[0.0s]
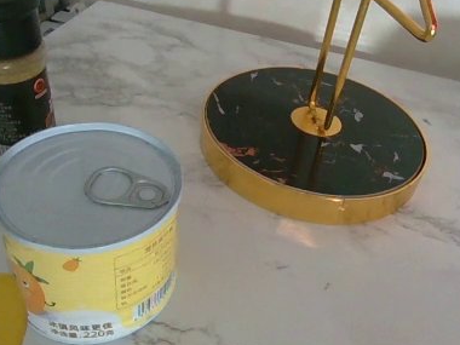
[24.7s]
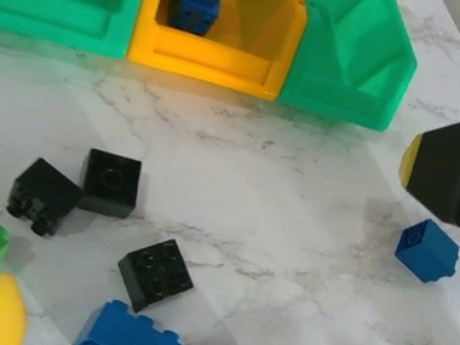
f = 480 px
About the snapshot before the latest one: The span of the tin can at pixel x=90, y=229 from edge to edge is 0.06 metres.
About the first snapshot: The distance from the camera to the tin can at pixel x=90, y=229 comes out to 0.17 metres.
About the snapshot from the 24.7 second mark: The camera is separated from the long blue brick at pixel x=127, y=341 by 0.23 metres.
